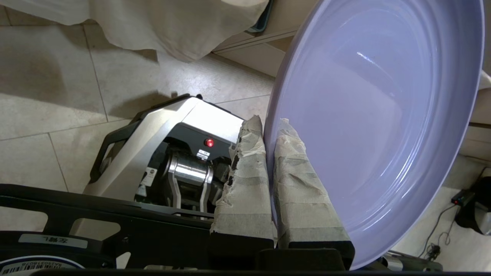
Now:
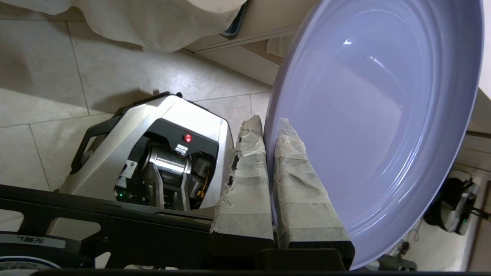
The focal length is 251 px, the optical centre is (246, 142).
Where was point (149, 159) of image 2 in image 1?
[169, 166]
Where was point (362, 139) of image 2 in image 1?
out of view
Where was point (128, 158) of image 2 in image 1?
[148, 165]
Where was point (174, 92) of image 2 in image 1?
[194, 94]
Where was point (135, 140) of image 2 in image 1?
[155, 146]
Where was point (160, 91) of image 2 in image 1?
[179, 94]
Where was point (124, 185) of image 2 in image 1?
[144, 194]
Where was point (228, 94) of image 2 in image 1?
[249, 95]
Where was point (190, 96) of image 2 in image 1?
[209, 99]
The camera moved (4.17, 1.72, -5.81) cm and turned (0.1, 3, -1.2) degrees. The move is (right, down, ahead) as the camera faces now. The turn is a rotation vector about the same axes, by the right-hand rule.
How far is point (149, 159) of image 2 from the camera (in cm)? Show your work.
Same point in image 1: (169, 166)
Lens distortion: small
Corrected for the turn = (169, 166) rotated by (-0.1, -3, 1.2) degrees = (154, 165)
Shift in y = 165 - 159 = 6 px, too small to triangulate
Depth ≈ 85.5 cm
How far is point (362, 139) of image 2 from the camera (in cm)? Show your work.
Same point in image 1: out of view, so can't triangulate
Depth ≈ 18.5 cm
